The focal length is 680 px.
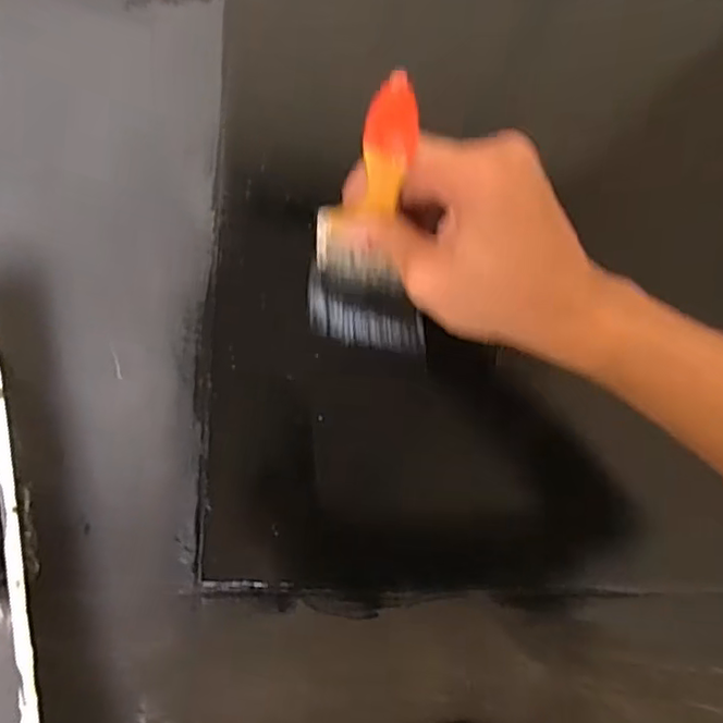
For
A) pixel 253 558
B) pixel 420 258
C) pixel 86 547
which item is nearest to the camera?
pixel 420 258

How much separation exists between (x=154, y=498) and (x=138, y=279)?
137 millimetres

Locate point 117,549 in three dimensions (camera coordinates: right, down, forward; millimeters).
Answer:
(-149, 115, 414)

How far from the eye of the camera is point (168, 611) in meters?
0.414

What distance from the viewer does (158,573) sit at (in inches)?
16.38

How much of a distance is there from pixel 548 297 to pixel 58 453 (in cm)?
30.3

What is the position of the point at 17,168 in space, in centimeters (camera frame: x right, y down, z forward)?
(-21.8, -12.2, 43.0)

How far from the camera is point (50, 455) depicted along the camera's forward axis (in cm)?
41.4

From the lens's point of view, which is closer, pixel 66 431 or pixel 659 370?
pixel 659 370

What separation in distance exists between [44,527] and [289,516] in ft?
0.969

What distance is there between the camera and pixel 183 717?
0.409 meters

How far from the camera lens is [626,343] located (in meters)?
0.289

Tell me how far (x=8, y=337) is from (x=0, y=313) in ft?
0.052

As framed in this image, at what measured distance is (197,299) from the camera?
430 millimetres

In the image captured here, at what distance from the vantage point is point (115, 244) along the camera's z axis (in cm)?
42.6

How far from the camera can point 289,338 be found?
2.109 feet

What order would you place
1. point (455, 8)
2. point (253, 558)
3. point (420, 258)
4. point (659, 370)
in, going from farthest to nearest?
1. point (455, 8)
2. point (253, 558)
3. point (420, 258)
4. point (659, 370)

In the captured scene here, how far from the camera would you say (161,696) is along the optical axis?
409 millimetres

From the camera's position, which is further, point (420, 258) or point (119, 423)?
point (119, 423)

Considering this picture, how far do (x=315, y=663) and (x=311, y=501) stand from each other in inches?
10.54

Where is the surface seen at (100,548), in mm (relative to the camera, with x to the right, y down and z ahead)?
(-158, 113, 412)

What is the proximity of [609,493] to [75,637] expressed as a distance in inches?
18.79
